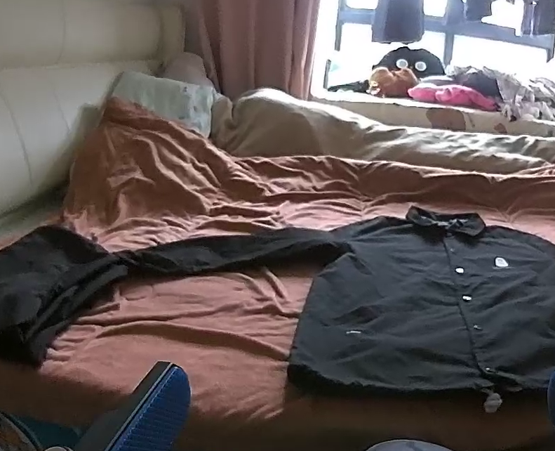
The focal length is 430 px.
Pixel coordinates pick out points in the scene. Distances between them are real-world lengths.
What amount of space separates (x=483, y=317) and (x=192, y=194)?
76.9 centimetres

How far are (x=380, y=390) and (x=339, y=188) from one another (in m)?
0.838

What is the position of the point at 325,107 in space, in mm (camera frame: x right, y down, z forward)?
(172, -443, 1574)

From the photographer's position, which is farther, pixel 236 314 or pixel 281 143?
pixel 281 143

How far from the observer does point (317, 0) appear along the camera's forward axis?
183.2cm

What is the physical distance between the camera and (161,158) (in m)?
1.178

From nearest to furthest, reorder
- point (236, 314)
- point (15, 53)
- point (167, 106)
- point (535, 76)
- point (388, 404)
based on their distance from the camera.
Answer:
1. point (388, 404)
2. point (236, 314)
3. point (15, 53)
4. point (167, 106)
5. point (535, 76)

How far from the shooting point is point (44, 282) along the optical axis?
57.4cm

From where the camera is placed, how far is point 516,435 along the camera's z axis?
0.370 metres

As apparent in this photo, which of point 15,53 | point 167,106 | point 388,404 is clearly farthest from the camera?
point 167,106

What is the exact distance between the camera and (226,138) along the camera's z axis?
149.1cm

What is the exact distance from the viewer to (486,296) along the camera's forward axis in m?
0.632

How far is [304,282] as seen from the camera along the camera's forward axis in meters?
0.723

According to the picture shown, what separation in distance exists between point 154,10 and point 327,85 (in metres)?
1.084

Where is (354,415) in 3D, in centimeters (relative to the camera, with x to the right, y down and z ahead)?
(7.6, 20.1, 42.2)

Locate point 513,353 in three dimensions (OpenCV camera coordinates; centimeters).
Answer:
(29.5, 16.4, 47.2)

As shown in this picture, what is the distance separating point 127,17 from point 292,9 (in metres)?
0.751

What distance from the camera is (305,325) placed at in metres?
0.563

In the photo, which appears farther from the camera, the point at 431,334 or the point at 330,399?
the point at 431,334

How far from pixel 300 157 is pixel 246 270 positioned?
651 millimetres

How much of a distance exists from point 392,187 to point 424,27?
170.2 cm

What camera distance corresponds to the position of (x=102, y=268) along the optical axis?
66.6 centimetres

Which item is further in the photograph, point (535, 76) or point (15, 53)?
point (535, 76)
